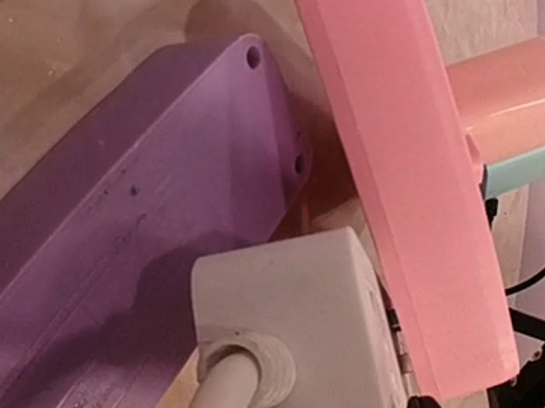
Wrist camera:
Prompt: What distance separates the spot at 427,108 from the camera?
Response: 12.3 centimetres

Prompt: What distance separates the spot at 468,163 from the camera?
Response: 12.6 centimetres

Prompt: What distance separates the spot at 197,207 from the camera?
Response: 12.1 centimetres

Prompt: What distance separates the spot at 367,404 from the camera?
Response: 8.4 centimetres

Prompt: What distance separates the spot at 523,150 from the camera?
Response: 16.8 centimetres

Prompt: What distance separates the spot at 370,387 from the camera?
Response: 8.5 centimetres

Prompt: How far is the spot at 427,108 located from the spot at 468,163?
Response: 1.8 centimetres

Prompt: How far into the scene is the spot at 14,325, counting from the camera?
Response: 8.8 centimetres

